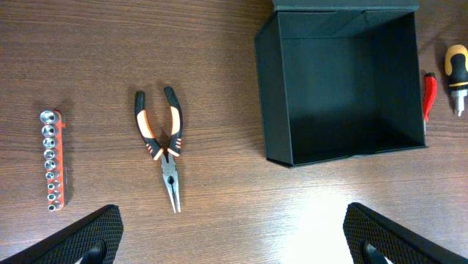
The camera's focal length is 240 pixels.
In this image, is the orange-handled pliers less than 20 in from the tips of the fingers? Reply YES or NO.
YES.
